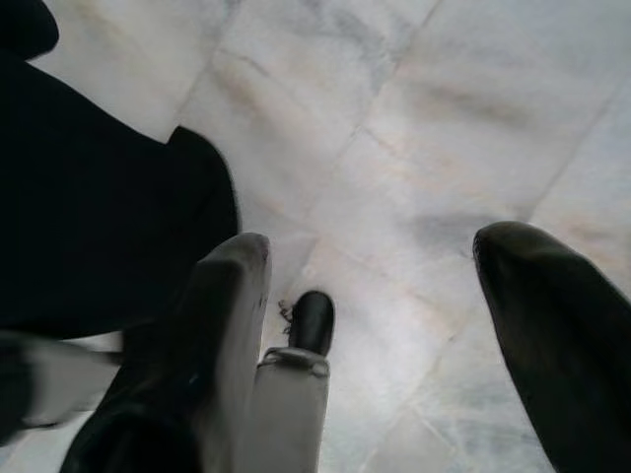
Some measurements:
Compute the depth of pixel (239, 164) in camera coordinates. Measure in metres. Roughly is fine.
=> around 0.67 metres
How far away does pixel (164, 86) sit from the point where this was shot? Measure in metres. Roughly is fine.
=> around 0.68 metres
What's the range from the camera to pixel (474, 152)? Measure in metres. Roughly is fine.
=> around 0.65 metres
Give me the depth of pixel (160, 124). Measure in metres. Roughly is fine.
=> around 0.69 metres
